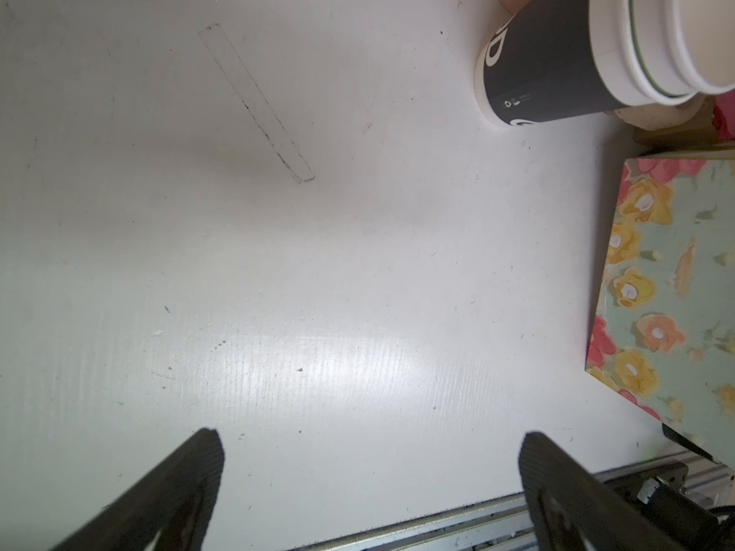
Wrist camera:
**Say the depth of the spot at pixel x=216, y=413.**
Seen from the camera, the spot at pixel x=216, y=413 lies at a depth of 0.200 metres.

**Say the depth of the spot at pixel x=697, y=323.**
Seen from the camera, the spot at pixel x=697, y=323 lies at a depth of 0.232 metres.

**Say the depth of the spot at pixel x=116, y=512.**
Seen from the camera, the spot at pixel x=116, y=512 lies at a depth of 0.064 metres.

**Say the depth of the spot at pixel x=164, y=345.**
Seen from the camera, the spot at pixel x=164, y=345 lies at a depth of 0.183 metres.

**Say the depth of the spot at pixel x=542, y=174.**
Seen from the camera, the spot at pixel x=542, y=174 lies at a depth of 0.268 metres.

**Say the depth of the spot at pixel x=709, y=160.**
Seen from the camera, the spot at pixel x=709, y=160 lies at a depth of 0.210 metres.

